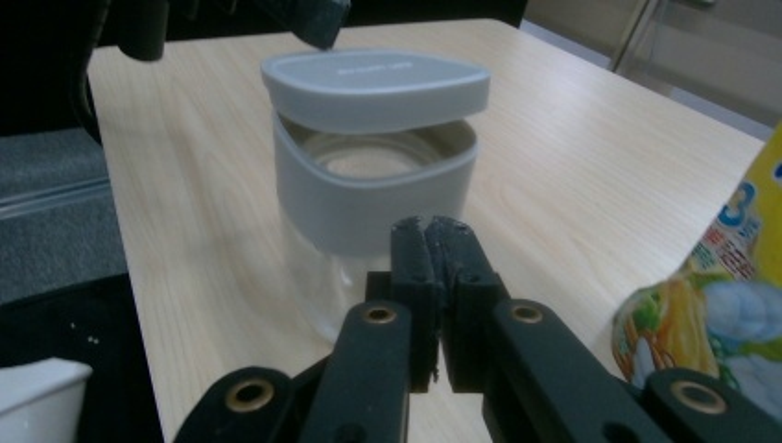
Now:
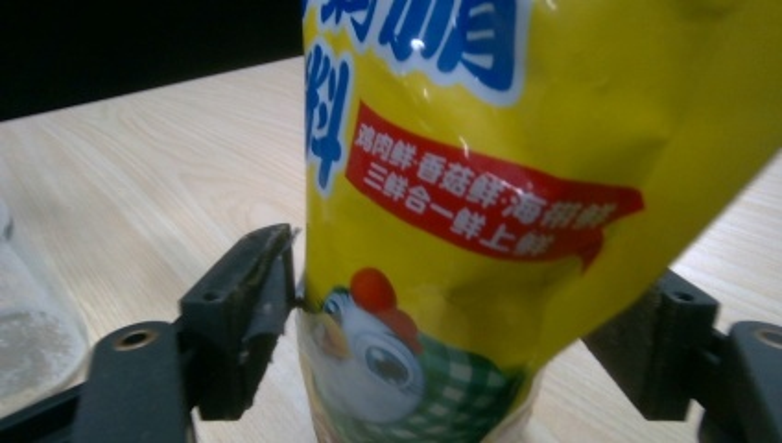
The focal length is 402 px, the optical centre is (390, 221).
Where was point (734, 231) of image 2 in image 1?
out of view
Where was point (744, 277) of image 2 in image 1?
out of view
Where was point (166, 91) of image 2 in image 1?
[367, 32]
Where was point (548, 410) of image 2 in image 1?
out of view
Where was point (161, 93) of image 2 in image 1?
[364, 33]
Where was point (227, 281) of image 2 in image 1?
on the gripper
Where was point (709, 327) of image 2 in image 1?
on the gripper
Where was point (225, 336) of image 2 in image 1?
on the gripper
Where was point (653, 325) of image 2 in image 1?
on the gripper
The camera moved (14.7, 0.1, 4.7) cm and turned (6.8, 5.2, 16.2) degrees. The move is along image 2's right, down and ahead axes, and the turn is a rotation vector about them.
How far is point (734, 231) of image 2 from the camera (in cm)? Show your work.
Same point in image 1: out of view, so can't triangulate
Estimated depth ≈ 22.7 cm
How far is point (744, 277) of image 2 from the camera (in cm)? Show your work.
Same point in image 1: out of view, so can't triangulate
Estimated depth ≈ 19.7 cm
